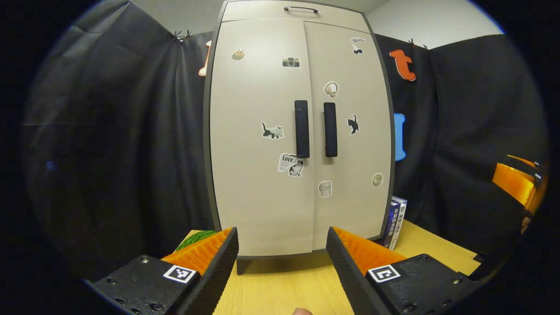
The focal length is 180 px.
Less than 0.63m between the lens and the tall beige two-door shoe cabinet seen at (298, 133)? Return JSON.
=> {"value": true}
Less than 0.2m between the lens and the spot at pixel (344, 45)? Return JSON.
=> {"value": false}
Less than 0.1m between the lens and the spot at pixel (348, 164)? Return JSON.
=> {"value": false}
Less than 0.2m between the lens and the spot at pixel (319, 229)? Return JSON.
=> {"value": false}
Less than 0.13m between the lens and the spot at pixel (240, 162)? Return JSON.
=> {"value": false}
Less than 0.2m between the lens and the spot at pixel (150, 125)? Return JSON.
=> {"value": false}
